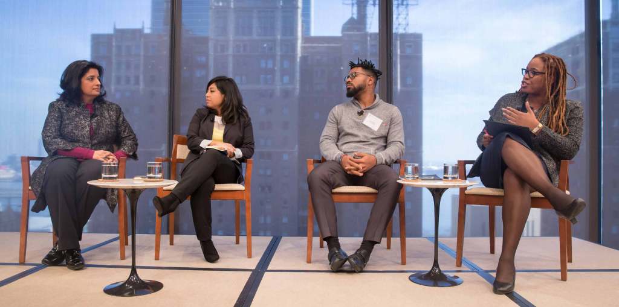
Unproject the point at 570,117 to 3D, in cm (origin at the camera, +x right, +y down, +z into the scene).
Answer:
(148, -20, 252)

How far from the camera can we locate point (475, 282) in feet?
7.41

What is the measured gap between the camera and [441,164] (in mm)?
3814

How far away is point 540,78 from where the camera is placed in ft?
8.52

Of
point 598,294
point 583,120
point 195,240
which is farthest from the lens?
point 195,240

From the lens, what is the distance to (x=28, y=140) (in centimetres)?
364

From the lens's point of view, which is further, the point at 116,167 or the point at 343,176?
the point at 343,176

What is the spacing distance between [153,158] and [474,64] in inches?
112

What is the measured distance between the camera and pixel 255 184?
3873mm

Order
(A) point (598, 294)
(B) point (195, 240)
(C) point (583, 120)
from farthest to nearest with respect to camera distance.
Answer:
1. (B) point (195, 240)
2. (C) point (583, 120)
3. (A) point (598, 294)

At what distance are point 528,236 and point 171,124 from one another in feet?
10.3

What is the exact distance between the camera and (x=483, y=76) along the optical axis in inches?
148

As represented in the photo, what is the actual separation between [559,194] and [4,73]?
405cm

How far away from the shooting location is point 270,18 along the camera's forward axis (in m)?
3.86

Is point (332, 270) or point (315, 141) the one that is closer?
point (332, 270)

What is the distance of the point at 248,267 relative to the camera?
2529 millimetres

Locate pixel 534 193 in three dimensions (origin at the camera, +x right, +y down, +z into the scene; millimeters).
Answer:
(1216, 215, 2400)

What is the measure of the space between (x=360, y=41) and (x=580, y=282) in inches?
97.0

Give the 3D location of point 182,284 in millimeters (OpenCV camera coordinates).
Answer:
(-620, 642, 2176)

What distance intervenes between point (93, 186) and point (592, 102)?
3.75 m

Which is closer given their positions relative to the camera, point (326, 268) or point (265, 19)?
point (326, 268)

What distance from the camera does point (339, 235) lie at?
3.76m

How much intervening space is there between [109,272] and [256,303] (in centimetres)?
97
